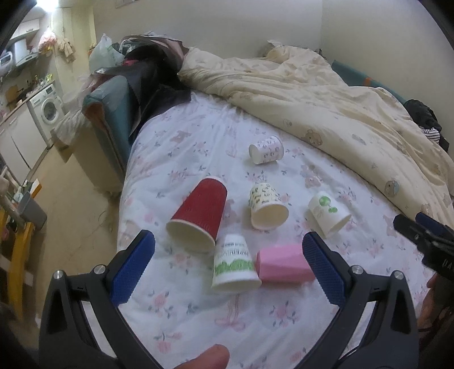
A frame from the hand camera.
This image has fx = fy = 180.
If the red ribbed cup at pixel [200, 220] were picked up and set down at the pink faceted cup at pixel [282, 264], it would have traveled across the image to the right.
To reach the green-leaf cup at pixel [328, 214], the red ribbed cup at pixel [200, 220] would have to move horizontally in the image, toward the right.
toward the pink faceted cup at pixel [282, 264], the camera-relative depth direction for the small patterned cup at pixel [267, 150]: closer
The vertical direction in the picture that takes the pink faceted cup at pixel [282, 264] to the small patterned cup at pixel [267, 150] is up.
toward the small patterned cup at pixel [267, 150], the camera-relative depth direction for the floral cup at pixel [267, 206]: farther
